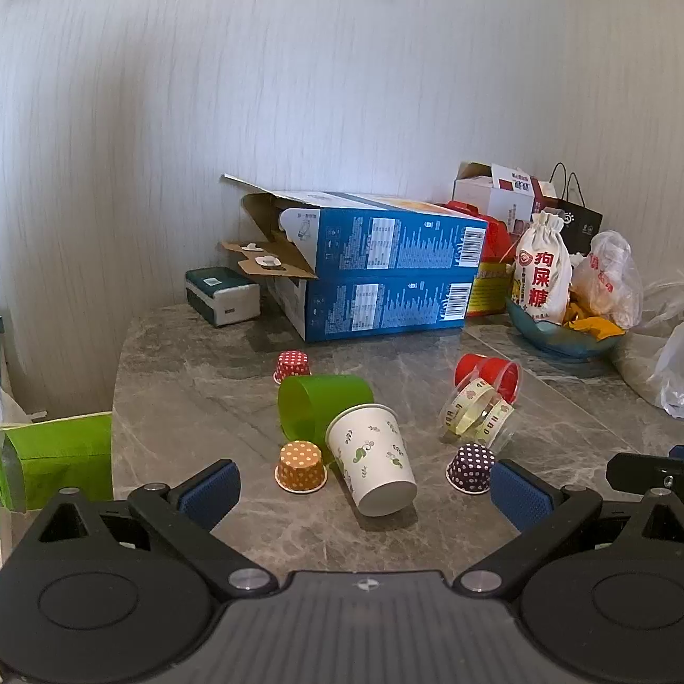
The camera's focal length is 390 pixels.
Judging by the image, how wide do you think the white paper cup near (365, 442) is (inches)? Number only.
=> 2.3
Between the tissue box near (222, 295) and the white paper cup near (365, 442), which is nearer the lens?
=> white paper cup
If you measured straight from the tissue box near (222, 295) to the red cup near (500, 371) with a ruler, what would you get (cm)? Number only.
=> 43.9
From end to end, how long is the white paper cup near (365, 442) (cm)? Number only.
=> 10.0
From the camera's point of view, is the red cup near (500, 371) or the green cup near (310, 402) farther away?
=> red cup
